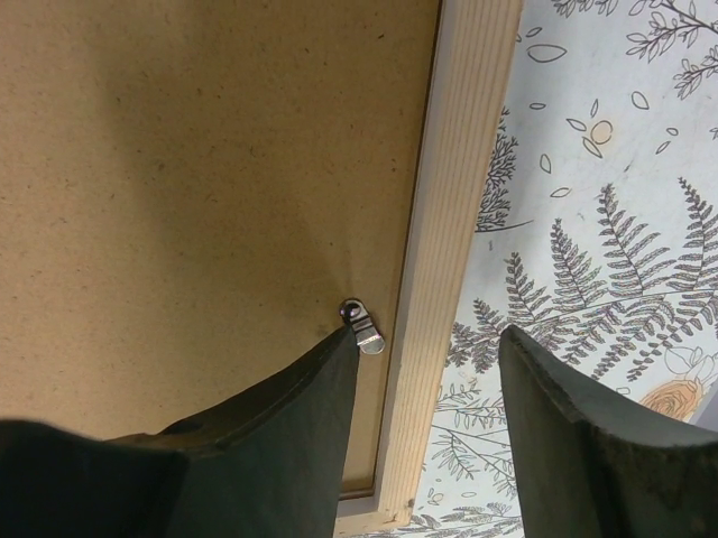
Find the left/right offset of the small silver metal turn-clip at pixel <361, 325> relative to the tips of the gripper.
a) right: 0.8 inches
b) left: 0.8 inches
b
